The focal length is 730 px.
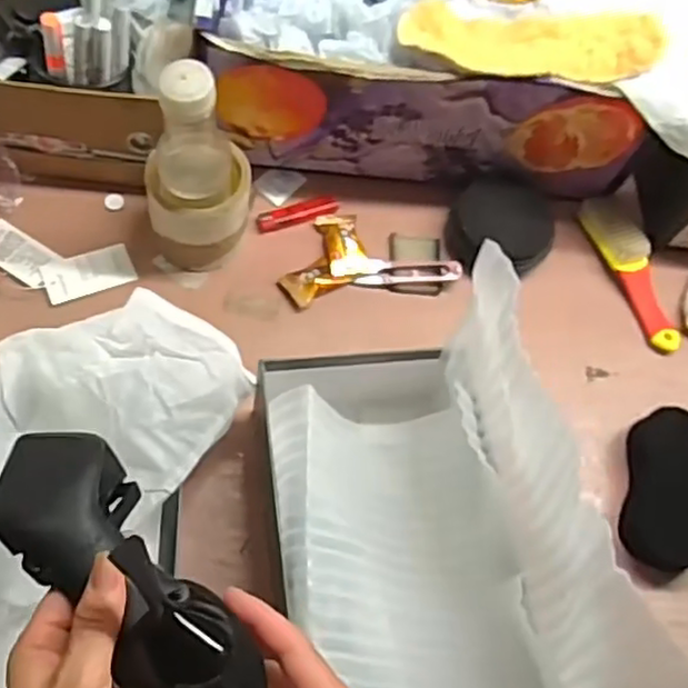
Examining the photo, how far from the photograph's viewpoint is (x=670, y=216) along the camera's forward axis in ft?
2.361

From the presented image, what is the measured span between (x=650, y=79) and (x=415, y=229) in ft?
0.699

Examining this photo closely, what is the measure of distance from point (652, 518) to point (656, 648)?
0.272 metres

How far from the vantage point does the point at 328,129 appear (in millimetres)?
672

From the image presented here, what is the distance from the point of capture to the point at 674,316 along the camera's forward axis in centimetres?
71.0

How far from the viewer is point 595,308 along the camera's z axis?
0.706 metres

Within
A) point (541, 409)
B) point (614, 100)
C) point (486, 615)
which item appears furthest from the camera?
point (614, 100)

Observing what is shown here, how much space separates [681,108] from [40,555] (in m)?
0.559

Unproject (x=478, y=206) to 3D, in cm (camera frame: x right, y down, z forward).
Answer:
(11.1, -11.7, 67.5)

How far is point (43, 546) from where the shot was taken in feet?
1.138

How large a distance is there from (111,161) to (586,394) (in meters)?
0.471

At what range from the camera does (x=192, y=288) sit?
643 millimetres

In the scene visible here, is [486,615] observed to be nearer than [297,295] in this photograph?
Yes

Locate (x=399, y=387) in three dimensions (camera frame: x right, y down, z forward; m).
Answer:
(0.043, 0.039, 0.638)

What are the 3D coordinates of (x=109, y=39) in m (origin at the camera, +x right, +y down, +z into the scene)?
(-0.191, -0.242, 0.583)

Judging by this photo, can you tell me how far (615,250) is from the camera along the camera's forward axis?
28.19 inches

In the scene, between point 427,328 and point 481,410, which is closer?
point 481,410

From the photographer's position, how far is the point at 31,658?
1.001 feet

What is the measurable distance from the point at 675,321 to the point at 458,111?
26.9 centimetres

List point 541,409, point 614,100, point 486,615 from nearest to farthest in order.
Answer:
point 541,409 < point 486,615 < point 614,100

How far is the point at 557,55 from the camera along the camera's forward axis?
2.064ft

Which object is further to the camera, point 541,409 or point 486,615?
point 486,615

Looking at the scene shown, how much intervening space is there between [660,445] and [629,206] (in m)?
0.255
